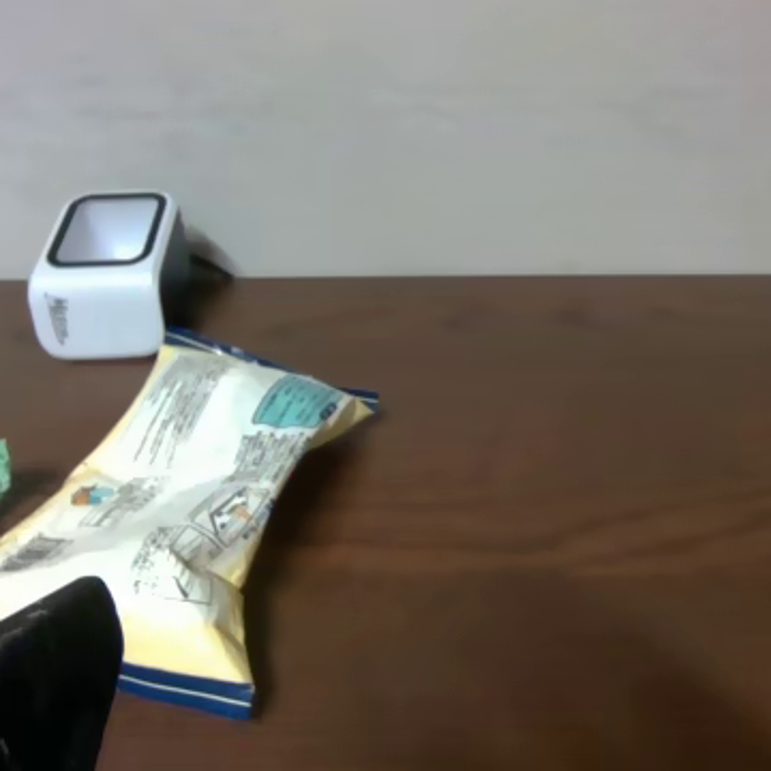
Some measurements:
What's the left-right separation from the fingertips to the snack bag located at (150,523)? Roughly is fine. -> 0.13 meters to the left
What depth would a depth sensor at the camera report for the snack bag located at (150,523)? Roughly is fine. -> 0.29 meters
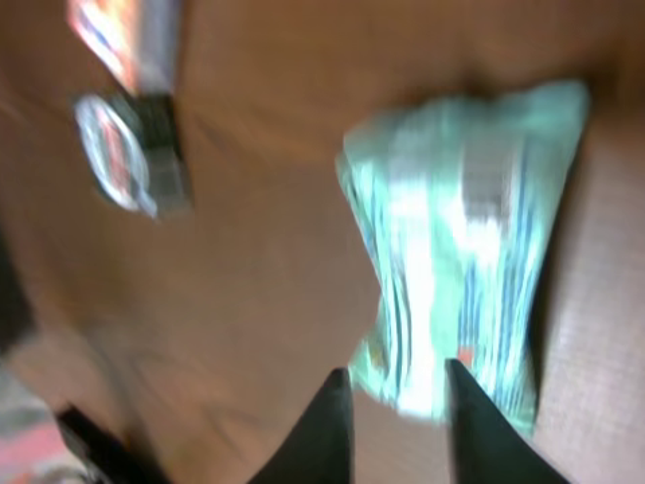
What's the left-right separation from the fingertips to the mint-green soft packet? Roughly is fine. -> 0.02 meters to the right
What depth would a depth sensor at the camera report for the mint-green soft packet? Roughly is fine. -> 0.13 meters
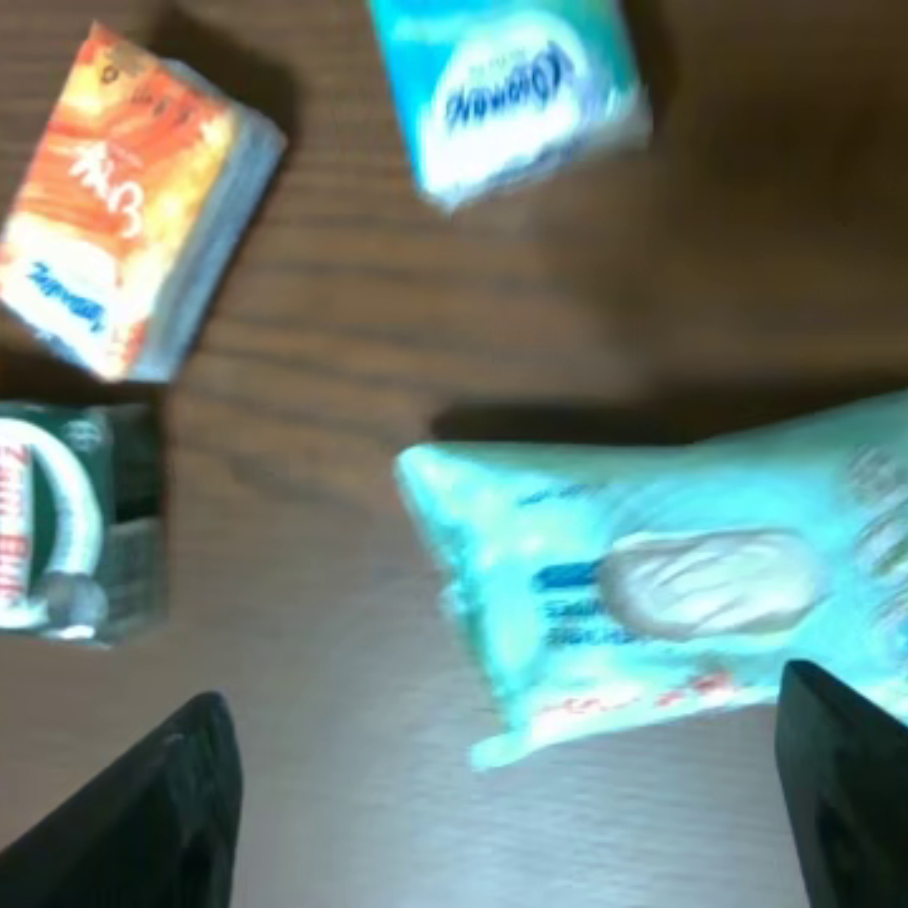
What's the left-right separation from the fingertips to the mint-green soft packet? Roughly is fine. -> 0.07 meters to the right
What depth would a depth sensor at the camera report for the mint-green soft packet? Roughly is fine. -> 0.16 meters
